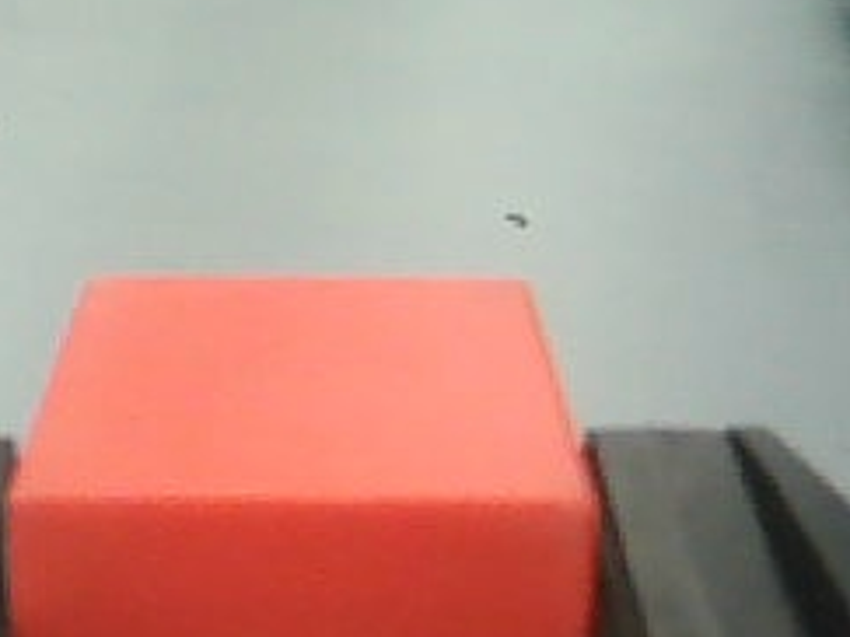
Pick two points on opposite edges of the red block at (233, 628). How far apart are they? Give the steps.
Actual span ≈ 3.2 cm
Endpoints: (15, 628), (589, 628)
Span in pixels = 589 - 15 = 574 px
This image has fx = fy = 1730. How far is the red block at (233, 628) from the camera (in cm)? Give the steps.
Distance from the camera = focal length · actual span / span in pixels = 1730 · 3.2 / 574 = 9.6 cm
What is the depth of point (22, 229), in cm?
210.0
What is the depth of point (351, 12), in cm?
271.1
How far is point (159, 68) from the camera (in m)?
2.517
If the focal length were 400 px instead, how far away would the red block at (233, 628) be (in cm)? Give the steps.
Distance from the camera = focal length · actual span / span in pixels = 400 · 3.2 / 574 = 2.2 cm
